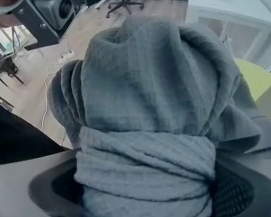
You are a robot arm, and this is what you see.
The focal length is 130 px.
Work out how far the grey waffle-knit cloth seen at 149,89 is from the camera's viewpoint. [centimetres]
I'd estimate 8 centimetres.

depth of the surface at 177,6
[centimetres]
The camera is 183 centimetres from the surface at 177,6.

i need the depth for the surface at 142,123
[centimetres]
Close to 8 centimetres.

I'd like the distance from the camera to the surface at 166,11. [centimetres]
Its depth is about 179 centimetres.

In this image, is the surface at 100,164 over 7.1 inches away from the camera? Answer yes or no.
No.

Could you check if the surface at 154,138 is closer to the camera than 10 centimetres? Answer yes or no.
Yes.

